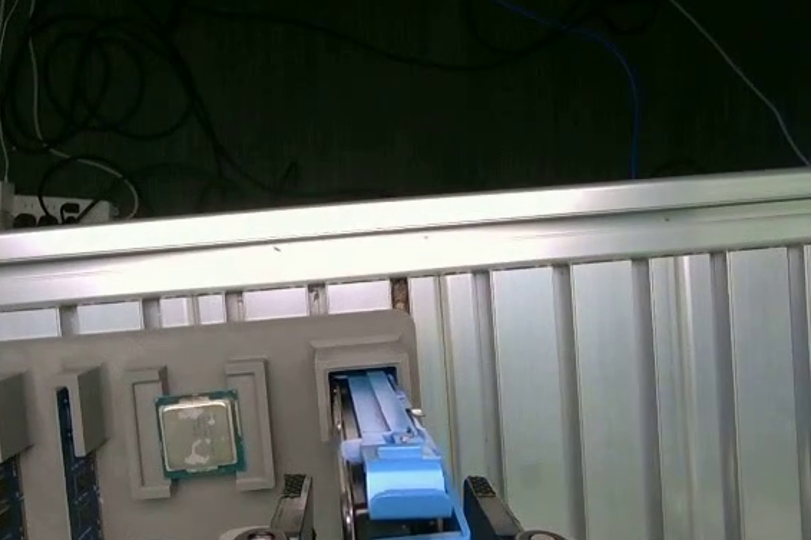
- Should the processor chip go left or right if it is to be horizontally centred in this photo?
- right
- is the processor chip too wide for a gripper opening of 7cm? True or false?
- false
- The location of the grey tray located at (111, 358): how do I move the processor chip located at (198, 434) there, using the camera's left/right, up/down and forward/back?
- 4.3cm to the left; 3.2cm up; 0.9cm forward
